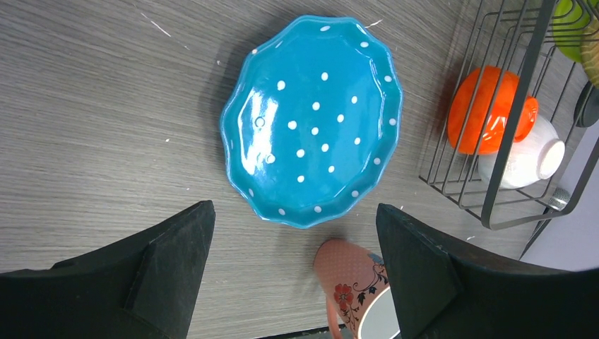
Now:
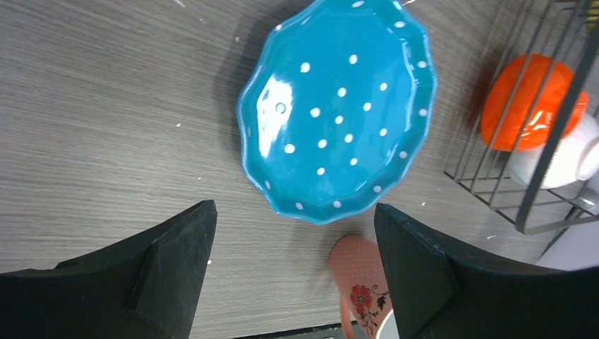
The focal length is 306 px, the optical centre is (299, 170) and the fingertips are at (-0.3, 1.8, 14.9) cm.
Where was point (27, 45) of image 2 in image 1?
[31, 74]
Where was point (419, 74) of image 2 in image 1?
[385, 87]
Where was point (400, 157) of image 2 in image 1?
[375, 163]
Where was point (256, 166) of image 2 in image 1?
[240, 175]
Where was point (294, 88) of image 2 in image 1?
[271, 104]
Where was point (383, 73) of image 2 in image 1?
[353, 87]
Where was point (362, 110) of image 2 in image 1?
[336, 121]
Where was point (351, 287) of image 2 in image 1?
[334, 287]
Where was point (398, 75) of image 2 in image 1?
[366, 89]
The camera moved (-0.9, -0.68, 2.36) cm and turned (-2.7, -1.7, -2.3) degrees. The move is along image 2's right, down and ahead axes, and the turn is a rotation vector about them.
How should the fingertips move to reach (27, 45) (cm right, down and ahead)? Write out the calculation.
Same point in image 1: (31, 74)
Lens distortion: small
Without the rotation = (31, 74) rotated by (2.7, 1.7, 2.3) degrees = (47, 50)
Parallax in x = 47 - 27 = 20 px
Pixels from centre = 47 - 299 = -252 px
Depth = (focal length * move right - pixels from centre * move ahead) / parallax = (306 * (-0.9) - (-252) * 2.36) / 20 = (-275.4 - (-594.72)) / 20 = 319.32 / 20 = 16.0 cm
Right of the camera: about -14.4 cm
Down from the camera: about -6.6 cm
Offset = (right, down, depth) - fingertips = (-14.4, -6.6, 16.0) - (-0.3, 1.8, 14.9) = (-14.1, -8.4, 1.1) cm
Is that point where the fingertips would close? no
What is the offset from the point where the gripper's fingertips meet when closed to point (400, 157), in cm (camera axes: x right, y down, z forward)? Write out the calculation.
Same point in image 1: (375, 163)
Lens distortion: small
Without the rotation = (375, 163) rotated by (2.7, 1.7, 2.3) degrees = (385, 152)
Parallax in x = 385 - 400 = -15 px
Pixels from centre = 385 - 299 = 86 px
Depth = (focal length * move right - pixels from centre * move ahead) / parallax = (306 * (-0.9) - 86 * 2.36) / (-15) = (-275.4 - 202.96) / (-15) = -478.36 / (-15) = 31.9 cm
Right of the camera = (x - centre x) * depth / focal length = (400 - 299) * 31.9 / 306 = 10.5 cm
Down from the camera = (y - centre y) * depth / focal length = (157 - 170) * 31.9 / 306 = -1.4 cm
Offset = (right, down, depth) - fingertips = (10.5, -1.4, 31.9) - (-0.3, 1.8, 14.9) = (10.8, -3.2, 17.0) cm
Is that point where the fingertips would close? no
